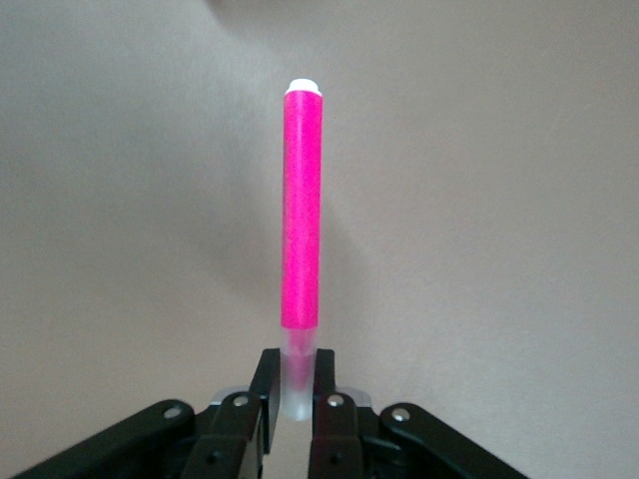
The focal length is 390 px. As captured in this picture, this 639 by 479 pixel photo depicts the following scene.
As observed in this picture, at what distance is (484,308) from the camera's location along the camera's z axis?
0.255m

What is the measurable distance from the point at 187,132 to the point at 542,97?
0.793 feet

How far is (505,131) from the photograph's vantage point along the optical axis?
0.851 feet

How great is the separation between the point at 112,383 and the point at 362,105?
25.0 centimetres

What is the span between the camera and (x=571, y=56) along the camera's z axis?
0.856 feet

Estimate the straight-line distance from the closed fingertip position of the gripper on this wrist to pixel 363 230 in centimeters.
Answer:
12.3

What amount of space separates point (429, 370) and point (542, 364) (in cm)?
7.5

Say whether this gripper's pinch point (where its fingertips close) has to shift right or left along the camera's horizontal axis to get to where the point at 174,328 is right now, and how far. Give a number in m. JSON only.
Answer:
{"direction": "left", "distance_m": 0.088}

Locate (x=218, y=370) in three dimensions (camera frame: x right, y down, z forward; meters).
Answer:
(-0.069, 0.084, 0.254)

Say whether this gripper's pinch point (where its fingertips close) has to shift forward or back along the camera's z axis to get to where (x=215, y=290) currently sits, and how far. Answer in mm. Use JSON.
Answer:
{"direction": "forward", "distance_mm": 92}

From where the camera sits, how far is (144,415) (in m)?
0.110

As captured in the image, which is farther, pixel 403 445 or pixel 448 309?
pixel 448 309

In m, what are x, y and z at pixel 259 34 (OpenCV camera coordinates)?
(-0.043, -0.143, 0.263)

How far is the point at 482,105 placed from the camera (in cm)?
26.0

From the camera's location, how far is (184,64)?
0.861 ft

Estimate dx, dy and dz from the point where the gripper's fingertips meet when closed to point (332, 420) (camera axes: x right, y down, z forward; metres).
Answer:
(0.013, -0.012, -0.055)

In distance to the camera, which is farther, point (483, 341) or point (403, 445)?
point (483, 341)

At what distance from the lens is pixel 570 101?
0.260m

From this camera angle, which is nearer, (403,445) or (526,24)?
(403,445)

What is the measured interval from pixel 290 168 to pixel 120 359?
0.658ft

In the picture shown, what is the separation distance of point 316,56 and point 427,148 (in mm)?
98

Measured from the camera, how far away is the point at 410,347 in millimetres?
254

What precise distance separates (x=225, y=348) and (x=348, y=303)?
8.7 centimetres

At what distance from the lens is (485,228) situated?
25.7cm

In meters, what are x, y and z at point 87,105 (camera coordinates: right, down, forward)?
(-0.160, -0.094, 0.262)
